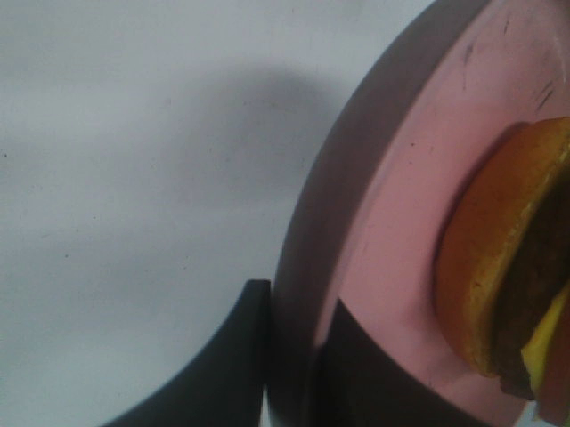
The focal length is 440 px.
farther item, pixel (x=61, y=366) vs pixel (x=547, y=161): pixel (x=61, y=366)
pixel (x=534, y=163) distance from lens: 0.138 meters
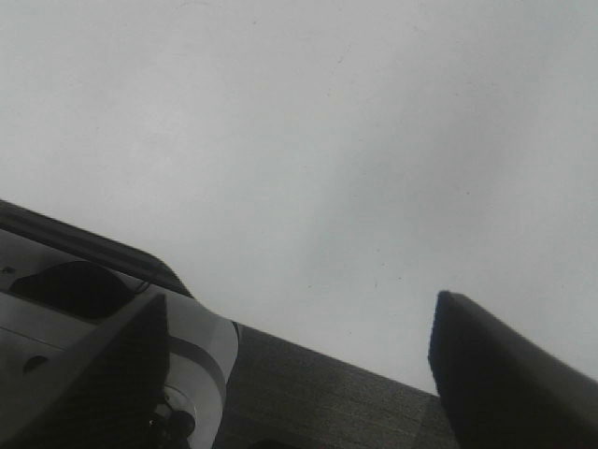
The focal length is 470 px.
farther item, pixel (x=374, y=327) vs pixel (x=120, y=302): pixel (x=120, y=302)
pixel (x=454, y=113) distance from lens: 0.306 meters
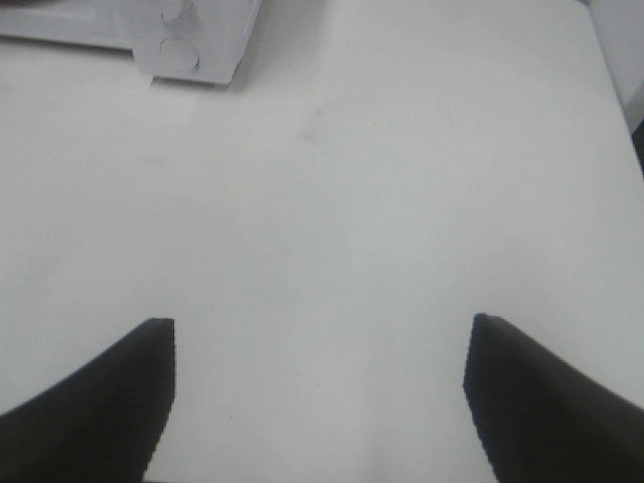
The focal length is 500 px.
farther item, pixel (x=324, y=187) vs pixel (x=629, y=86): pixel (x=629, y=86)
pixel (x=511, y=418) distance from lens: 0.099 meters
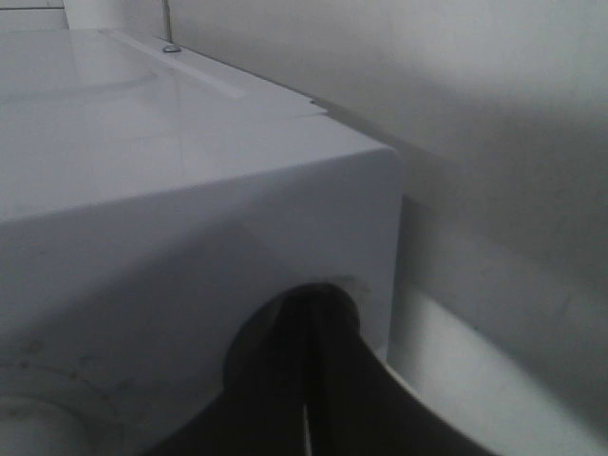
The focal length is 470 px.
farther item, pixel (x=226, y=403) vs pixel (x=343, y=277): pixel (x=343, y=277)
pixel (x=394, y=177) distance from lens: 0.104 meters
